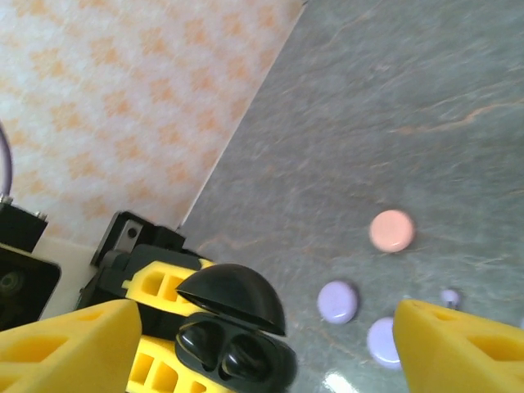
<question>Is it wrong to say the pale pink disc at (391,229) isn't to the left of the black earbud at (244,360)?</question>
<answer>no</answer>
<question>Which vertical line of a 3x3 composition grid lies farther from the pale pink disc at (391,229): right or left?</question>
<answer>left</answer>
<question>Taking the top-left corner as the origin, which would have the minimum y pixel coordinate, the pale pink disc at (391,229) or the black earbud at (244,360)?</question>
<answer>the pale pink disc</answer>
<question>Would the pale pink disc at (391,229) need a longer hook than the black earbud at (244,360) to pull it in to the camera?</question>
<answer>yes</answer>
